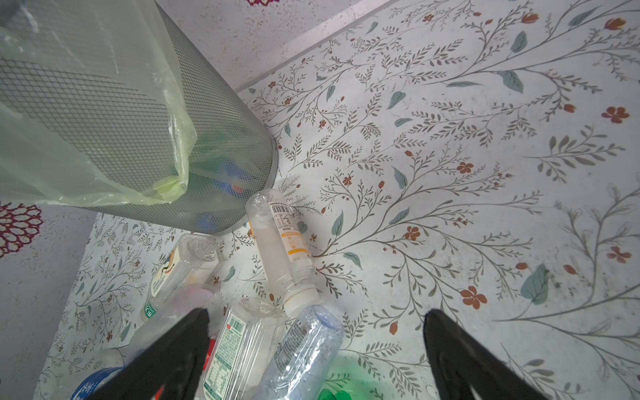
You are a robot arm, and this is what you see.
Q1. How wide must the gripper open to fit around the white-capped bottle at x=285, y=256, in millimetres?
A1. 54 mm

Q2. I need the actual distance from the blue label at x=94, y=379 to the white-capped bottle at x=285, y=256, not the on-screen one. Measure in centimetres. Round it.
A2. 34 cm

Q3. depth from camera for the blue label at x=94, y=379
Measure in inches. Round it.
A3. 13 in

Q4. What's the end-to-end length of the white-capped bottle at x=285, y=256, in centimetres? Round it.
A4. 15 cm

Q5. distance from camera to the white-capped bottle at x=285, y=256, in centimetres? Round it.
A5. 25 cm

